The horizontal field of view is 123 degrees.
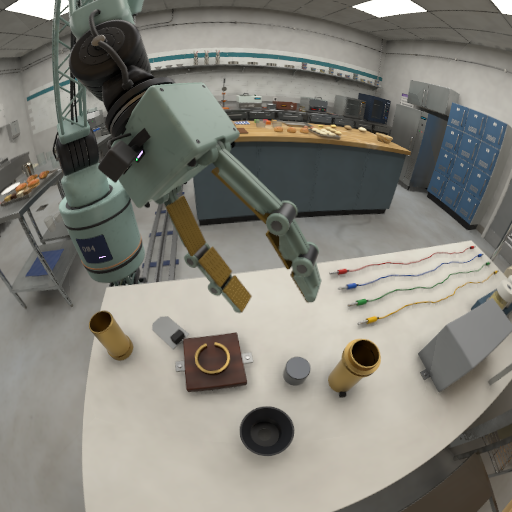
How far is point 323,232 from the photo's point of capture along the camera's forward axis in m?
2.351

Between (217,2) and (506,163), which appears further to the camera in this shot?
(217,2)

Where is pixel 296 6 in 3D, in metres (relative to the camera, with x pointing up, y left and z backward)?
(4.512, -0.732, -2.564)

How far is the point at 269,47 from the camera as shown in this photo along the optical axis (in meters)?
3.404

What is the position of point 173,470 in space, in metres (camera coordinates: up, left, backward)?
(-0.375, 0.144, -0.279)

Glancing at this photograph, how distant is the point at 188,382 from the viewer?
40.4 centimetres

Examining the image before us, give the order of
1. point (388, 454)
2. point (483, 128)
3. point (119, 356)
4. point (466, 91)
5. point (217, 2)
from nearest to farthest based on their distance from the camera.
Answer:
point (388, 454)
point (119, 356)
point (483, 128)
point (466, 91)
point (217, 2)

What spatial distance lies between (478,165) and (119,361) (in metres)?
4.262

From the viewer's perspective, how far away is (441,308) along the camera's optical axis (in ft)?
1.867

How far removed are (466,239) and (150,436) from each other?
3925 mm

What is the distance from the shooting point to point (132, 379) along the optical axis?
408mm

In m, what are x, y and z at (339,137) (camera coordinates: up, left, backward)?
(1.115, -0.786, -1.961)

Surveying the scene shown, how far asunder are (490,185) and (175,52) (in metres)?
5.728

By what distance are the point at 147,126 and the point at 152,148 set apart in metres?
0.021

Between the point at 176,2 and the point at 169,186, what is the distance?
16.043 feet

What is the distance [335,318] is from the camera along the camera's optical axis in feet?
1.823

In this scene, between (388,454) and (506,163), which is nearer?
(388,454)

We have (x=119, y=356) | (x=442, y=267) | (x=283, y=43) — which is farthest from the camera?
(x=283, y=43)

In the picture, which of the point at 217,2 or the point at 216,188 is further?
the point at 217,2

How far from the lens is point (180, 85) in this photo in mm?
172

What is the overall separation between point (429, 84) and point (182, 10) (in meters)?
4.671

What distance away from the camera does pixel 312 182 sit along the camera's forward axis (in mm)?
2241

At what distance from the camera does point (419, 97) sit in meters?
2.982
